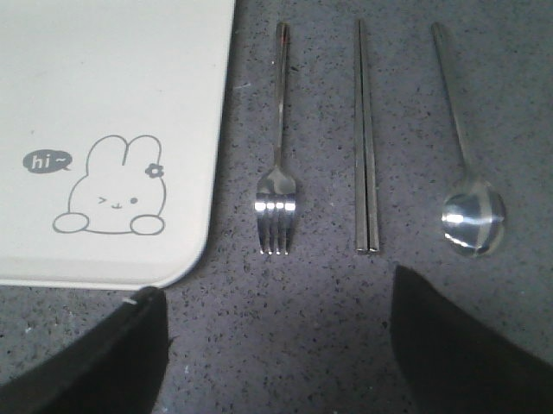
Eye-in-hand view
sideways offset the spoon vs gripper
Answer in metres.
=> 0.117 m to the right
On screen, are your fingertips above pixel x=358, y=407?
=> yes
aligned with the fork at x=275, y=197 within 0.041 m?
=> yes
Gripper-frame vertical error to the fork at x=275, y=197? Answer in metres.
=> 0.022 m down
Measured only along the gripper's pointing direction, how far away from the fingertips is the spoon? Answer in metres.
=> 0.143 m
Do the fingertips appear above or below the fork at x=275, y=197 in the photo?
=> below
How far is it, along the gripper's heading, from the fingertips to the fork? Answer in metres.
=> 0.149 m
